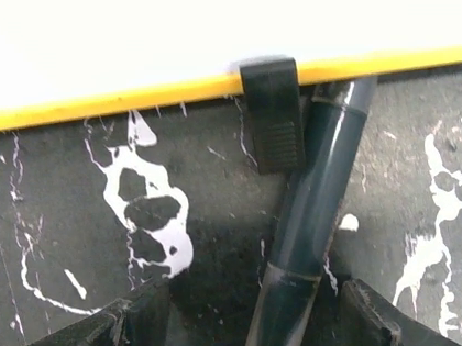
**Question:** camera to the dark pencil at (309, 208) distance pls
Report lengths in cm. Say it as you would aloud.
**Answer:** Fourteen centimetres.

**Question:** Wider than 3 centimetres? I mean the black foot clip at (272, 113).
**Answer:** No.

